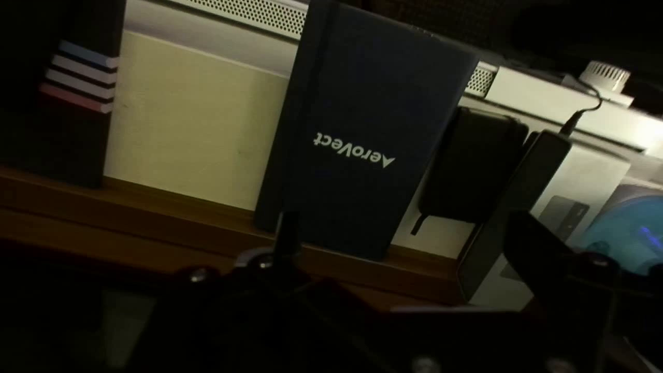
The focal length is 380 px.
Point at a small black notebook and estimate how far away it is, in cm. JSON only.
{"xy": [380, 76], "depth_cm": 31.1}
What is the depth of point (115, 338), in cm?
35.1
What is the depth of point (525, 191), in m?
0.340
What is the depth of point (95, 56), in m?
0.305
